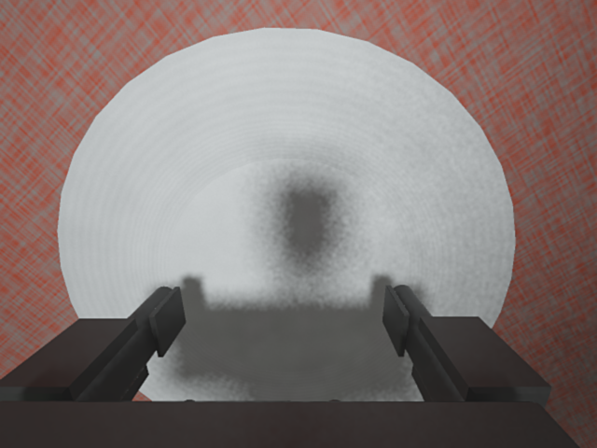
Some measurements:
The point at (x=27, y=220) and the point at (x=264, y=127): which of them is farther from the lens? the point at (x=27, y=220)
The point at (x=159, y=358) and the plate @ (x=284, y=215): which is further from the camera? the point at (x=159, y=358)
What is the distance between the camera and the point at (x=245, y=201)? In cm, please. around 13.7 cm
